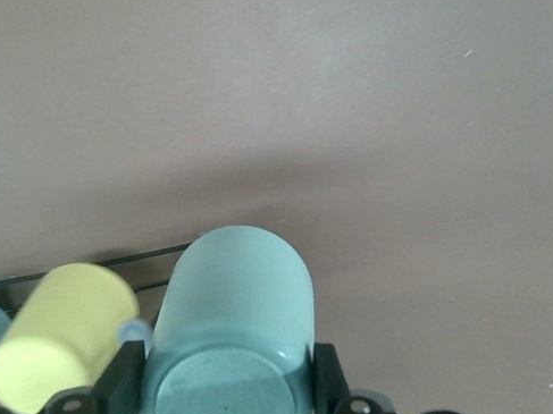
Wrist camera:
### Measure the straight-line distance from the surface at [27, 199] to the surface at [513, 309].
Just about 45.6 cm.

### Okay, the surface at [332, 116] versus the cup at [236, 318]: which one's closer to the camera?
Closer: the cup at [236, 318]

